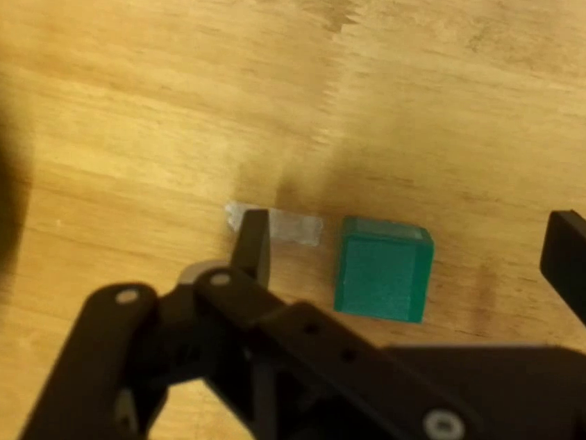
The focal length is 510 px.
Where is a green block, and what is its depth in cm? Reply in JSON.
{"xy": [383, 273], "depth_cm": 18.6}
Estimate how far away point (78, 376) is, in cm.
8.4
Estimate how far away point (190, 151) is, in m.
0.207
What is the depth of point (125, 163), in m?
0.210
